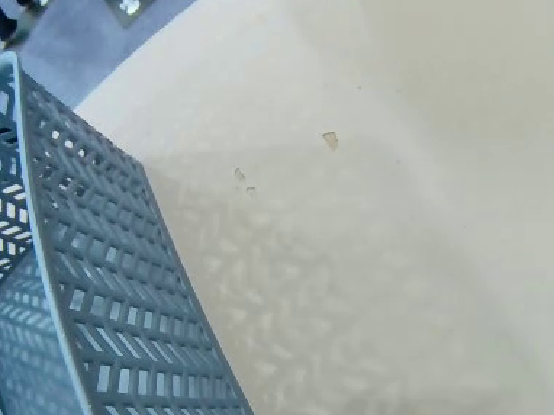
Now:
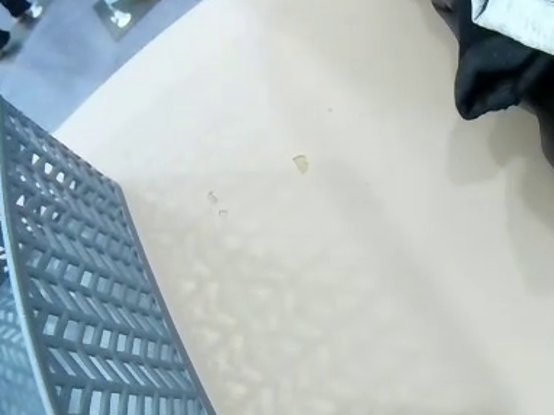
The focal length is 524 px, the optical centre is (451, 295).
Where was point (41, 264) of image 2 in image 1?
[66, 238]
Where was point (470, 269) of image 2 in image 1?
[506, 245]
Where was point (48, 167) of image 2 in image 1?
[69, 144]
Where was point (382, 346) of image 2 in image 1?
[416, 323]
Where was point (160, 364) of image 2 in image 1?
[187, 343]
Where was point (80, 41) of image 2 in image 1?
[89, 28]
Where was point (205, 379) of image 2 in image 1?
[232, 358]
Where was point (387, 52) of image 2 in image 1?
[418, 30]
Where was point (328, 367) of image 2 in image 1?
[361, 345]
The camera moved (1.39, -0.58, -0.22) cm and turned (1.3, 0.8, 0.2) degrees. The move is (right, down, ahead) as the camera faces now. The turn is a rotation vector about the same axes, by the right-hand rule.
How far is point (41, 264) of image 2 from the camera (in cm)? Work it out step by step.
Match in image 1: (66, 238)
Lens distortion: too large to triangulate
Estimated depth ≈ 17.6 cm
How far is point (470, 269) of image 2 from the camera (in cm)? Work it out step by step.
Match in image 1: (506, 245)
Lens distortion: small
Without the rotation = (506, 245) rotated by (-1.3, -0.8, -0.2) degrees = (498, 257)
Disparity in x = 498 − 470 = 28 px
Pixels from centre = 498 − 451 = 47 px
Depth = (focal length × move right − pixels from centre × move ahead) ÷ disparity = (524 × 1.39 − 47 × (-0.22)) ÷ 28 = (728.36 − (-10.34)) ÷ 28 = 738.7 ÷ 28 = 26.4 cm
